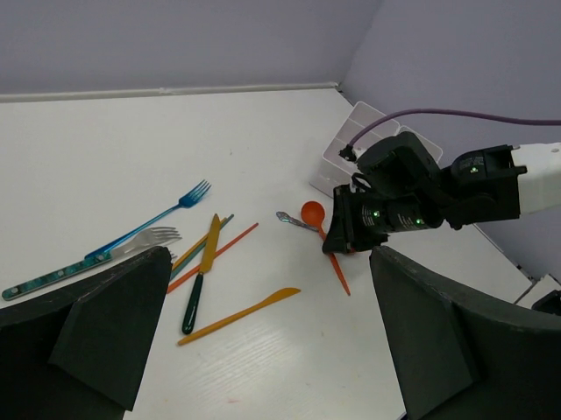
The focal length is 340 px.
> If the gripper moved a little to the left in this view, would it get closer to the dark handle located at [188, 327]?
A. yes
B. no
A.
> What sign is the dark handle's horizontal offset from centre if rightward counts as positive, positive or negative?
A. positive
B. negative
B.
